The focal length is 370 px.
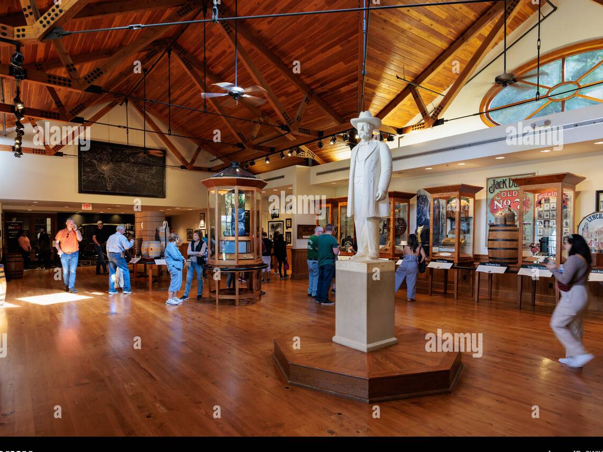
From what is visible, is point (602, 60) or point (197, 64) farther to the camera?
point (197, 64)

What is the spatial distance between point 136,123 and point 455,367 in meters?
14.5

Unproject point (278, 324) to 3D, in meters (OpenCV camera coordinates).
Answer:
(-0.37, 1.56, 5.80)

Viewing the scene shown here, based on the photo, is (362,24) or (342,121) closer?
(362,24)

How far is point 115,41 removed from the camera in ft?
28.6

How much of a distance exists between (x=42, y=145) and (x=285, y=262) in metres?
8.99

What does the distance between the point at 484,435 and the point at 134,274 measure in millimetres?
10657

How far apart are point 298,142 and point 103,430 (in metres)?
10.0

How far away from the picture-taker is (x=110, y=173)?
13.5m

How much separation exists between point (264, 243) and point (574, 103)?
313 inches

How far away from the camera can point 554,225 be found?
729cm

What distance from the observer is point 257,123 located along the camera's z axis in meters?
11.5

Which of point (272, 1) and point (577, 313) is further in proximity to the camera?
point (272, 1)

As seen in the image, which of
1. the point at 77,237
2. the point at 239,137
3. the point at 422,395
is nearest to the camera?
the point at 422,395

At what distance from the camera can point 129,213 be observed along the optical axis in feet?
58.4

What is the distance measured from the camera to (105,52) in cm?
897

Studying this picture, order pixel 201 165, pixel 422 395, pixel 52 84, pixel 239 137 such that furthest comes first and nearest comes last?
pixel 201 165 > pixel 239 137 > pixel 52 84 > pixel 422 395

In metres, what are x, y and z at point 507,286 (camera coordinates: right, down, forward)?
(4.57, 1.35, 8.22)

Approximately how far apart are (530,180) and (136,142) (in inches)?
522

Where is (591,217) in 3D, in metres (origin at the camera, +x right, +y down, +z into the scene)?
(5.21, -0.15, 6.70)

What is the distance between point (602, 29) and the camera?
23.7 ft

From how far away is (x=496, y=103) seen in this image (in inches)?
345

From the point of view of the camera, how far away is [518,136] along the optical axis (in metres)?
7.13
